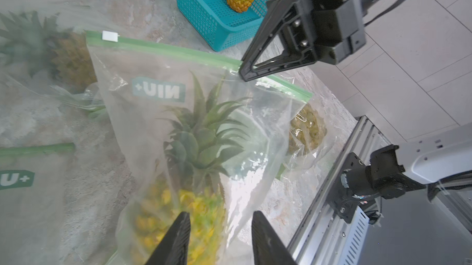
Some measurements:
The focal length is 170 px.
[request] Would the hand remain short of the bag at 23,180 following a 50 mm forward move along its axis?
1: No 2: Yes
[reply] 2
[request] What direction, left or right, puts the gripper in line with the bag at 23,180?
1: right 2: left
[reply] 2
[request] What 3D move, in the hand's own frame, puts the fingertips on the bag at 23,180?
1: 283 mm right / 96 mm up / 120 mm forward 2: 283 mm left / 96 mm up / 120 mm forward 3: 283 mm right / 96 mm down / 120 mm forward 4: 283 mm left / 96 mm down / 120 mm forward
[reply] 4
